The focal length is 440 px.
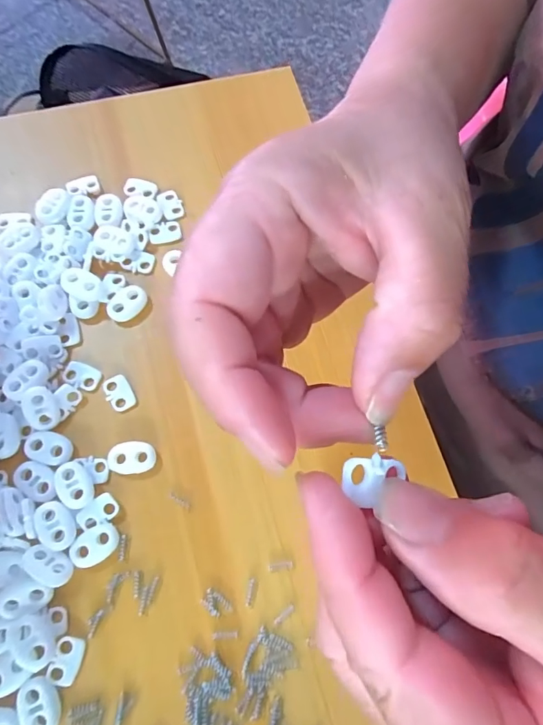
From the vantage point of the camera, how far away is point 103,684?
19.0cm

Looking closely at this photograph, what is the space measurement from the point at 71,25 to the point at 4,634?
1316mm

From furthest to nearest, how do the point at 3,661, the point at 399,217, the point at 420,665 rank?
the point at 3,661
the point at 399,217
the point at 420,665

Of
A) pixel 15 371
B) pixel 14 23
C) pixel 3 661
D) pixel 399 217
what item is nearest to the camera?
pixel 399 217

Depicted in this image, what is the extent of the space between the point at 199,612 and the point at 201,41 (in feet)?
3.944

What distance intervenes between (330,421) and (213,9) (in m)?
1.294

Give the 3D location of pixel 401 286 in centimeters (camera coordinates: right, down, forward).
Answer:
(3.0, -1.8, 10.3)

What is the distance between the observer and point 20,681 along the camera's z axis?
0.186 metres

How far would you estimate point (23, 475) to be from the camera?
211 millimetres

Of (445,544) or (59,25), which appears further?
(59,25)

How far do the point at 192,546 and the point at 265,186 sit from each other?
0.169 meters

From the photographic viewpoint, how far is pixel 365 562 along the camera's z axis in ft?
0.309

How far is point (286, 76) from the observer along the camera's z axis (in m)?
0.301

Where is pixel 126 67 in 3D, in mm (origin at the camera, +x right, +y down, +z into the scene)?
(-190, -387, 592)

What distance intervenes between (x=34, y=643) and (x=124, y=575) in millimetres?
42

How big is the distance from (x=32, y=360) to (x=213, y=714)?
181 mm

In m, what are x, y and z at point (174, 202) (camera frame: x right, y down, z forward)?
(-0.057, -0.094, 0.262)

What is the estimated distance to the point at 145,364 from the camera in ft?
0.774

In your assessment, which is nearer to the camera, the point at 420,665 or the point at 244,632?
the point at 420,665

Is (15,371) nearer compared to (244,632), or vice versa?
(244,632)

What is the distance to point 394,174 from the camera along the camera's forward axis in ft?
0.366

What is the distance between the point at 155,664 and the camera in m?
0.193

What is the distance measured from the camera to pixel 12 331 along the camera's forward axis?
0.228m
